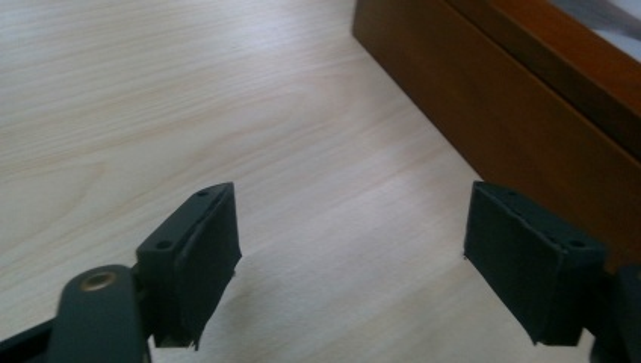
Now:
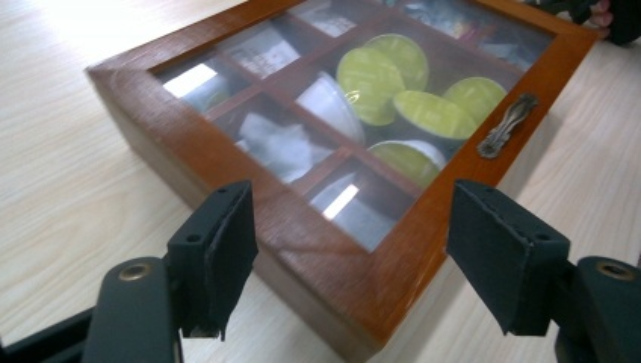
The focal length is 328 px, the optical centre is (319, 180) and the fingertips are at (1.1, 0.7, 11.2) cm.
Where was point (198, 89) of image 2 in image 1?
out of view
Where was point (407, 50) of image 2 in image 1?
out of view
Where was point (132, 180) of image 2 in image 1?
[355, 66]
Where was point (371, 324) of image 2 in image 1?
out of view
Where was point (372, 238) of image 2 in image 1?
out of view
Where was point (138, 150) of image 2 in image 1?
[363, 38]
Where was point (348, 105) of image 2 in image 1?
out of view
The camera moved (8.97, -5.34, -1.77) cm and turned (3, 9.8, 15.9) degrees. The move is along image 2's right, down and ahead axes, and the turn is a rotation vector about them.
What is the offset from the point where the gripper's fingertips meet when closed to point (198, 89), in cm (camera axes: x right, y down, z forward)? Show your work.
In image 1: out of view, so can't triangulate
Depth ~ 17.8 cm
Right of the camera = (x - centre x) * depth / focal length = (198 - 319) * 17.8 / 328 = -6.6 cm
Down from the camera = (y - centre y) * depth / focal length = (89 - 180) * 17.8 / 328 = -4.9 cm
Offset = (right, down, depth) - fingertips = (-6.6, -4.9, 17.8) - (1.1, 0.7, 11.2) = (-7.7, -5.6, 6.6) cm
Would closing now pinch that exact spot? no
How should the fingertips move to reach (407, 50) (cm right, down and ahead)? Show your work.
In image 1: out of view, so can't triangulate
Depth ~ 22.4 cm
Right of the camera = (x - centre x) * depth / focal length = (407 - 319) * 22.4 / 328 = 6.0 cm
Down from the camera = (y - centre y) * depth / focal length = (50 - 180) * 22.4 / 328 = -8.9 cm
Offset = (right, down, depth) - fingertips = (6.0, -8.9, 22.4) - (1.1, 0.7, 11.2) = (4.9, -9.6, 11.2) cm
Would closing now pinch that exact spot? no
